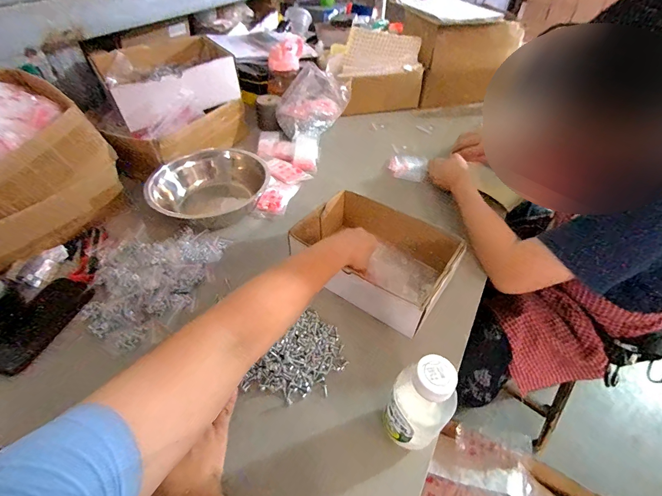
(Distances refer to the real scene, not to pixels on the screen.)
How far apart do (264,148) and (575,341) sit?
885 millimetres

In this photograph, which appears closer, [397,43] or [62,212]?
[62,212]

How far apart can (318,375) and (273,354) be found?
6.9 cm

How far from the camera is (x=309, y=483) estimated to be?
0.402m

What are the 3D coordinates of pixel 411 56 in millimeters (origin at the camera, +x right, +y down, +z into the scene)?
(245, -585, 1019)

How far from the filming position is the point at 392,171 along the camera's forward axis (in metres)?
0.864

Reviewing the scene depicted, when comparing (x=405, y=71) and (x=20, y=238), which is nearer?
(x=20, y=238)

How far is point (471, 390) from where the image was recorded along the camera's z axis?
0.763m

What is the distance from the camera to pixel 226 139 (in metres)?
0.938

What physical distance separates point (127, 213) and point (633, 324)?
1.128m

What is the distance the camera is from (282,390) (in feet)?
1.503

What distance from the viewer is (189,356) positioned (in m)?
0.307

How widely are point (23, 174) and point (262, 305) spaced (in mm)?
503

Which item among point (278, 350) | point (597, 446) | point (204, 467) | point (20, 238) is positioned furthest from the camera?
point (597, 446)

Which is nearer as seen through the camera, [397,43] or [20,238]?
[20,238]

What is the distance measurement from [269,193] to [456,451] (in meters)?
0.718

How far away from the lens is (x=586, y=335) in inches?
29.14

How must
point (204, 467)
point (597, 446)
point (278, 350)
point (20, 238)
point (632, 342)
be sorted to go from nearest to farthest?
point (204, 467)
point (278, 350)
point (20, 238)
point (632, 342)
point (597, 446)

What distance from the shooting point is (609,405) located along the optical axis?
1299 millimetres

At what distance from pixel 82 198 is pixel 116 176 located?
0.077 metres

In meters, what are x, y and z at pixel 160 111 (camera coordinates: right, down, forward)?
(-0.379, -0.305, 0.738)

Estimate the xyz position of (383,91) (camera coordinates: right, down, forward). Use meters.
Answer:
(0.165, -0.492, 1.048)

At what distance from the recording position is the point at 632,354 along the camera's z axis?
743 millimetres
